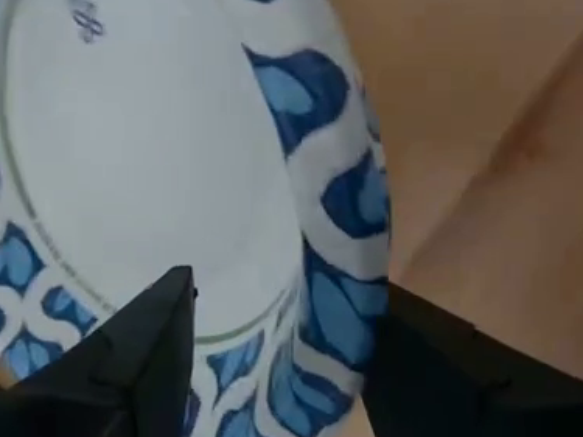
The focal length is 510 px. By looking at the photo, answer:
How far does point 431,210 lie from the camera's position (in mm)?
170

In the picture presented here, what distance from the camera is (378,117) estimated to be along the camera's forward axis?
16.3 cm

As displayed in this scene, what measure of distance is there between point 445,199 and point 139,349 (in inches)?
4.93

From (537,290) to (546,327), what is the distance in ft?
0.045

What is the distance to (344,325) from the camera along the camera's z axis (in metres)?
0.087

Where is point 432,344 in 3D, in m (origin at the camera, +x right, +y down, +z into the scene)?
(0.019, 0.017, 0.073)

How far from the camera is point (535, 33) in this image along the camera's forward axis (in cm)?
14.3

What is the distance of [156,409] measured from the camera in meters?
0.070

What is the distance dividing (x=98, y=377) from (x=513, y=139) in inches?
5.40

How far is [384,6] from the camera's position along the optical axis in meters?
0.150

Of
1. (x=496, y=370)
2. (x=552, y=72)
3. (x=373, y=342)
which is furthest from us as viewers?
(x=552, y=72)

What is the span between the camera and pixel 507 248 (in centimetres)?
16.8

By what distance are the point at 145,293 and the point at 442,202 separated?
0.112 meters

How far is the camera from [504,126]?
15.4 centimetres

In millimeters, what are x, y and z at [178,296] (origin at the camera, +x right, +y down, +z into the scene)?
(-20, 13, 85)

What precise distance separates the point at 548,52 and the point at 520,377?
0.110m

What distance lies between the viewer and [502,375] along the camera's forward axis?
6.6 centimetres

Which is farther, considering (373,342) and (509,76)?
(509,76)

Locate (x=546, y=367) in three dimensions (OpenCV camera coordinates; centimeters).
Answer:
(3.2, 1.9, 6.9)

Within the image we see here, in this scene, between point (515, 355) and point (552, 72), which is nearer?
point (515, 355)

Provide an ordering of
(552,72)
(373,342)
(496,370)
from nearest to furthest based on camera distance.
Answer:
(496,370), (373,342), (552,72)
